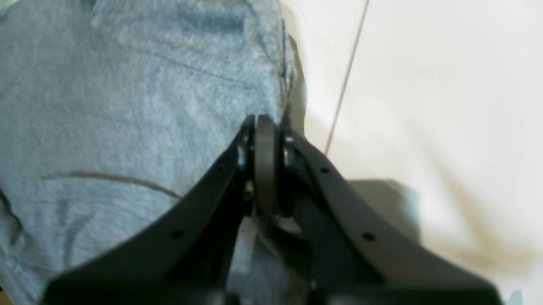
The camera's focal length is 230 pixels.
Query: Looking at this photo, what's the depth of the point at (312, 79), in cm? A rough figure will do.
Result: 12cm
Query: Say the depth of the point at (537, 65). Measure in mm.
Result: 84mm
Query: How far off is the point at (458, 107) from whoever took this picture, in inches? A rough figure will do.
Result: 4in
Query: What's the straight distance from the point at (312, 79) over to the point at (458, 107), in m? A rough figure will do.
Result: 0.06m
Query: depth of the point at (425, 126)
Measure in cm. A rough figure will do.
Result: 10cm
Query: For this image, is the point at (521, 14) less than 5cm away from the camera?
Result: No
